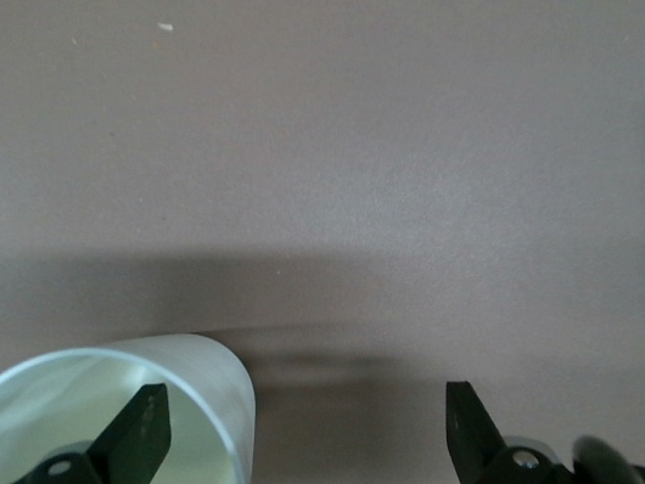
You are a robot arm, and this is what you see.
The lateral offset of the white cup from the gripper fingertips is 3.0 inches left.
